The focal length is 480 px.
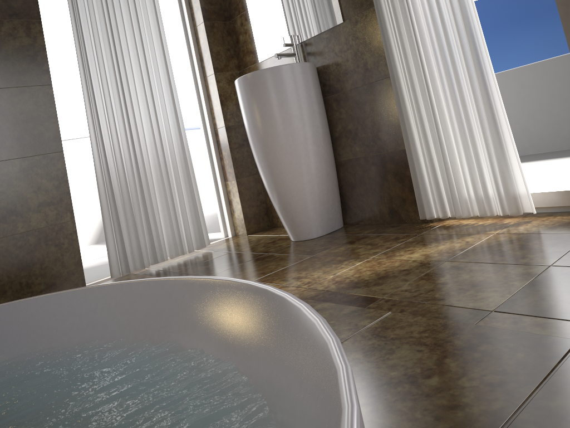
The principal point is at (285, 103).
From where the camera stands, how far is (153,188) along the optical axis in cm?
271

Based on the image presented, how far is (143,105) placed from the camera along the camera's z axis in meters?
2.78

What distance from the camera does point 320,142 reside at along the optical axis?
2.49m

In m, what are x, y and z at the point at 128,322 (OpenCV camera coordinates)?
(-0.40, 0.57, 1.24)

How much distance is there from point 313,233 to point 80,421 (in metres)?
1.71

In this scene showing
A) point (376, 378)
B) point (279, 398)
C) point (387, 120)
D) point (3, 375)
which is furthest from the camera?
point (387, 120)

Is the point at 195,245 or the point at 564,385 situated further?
the point at 195,245

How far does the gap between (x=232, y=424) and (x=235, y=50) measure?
2734mm

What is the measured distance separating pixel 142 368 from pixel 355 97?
1.76m

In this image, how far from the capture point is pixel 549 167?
3.36 m

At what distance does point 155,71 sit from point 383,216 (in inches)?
61.0

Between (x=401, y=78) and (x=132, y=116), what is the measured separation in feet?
4.89

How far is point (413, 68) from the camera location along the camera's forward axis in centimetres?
219

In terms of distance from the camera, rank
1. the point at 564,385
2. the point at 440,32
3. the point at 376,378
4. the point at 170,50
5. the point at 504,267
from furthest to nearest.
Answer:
1. the point at 170,50
2. the point at 440,32
3. the point at 504,267
4. the point at 376,378
5. the point at 564,385

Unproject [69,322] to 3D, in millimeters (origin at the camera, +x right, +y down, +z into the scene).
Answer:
(-591, 601, 1318)

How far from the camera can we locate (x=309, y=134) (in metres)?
2.45

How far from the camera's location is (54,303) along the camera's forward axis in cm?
137

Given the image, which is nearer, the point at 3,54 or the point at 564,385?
the point at 564,385

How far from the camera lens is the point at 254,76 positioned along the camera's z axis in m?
2.46

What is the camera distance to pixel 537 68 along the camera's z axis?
4.27 metres

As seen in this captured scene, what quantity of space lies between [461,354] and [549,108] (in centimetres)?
411

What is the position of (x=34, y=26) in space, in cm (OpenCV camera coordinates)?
(-132, -41, 254)

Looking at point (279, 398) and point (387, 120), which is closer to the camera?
point (279, 398)
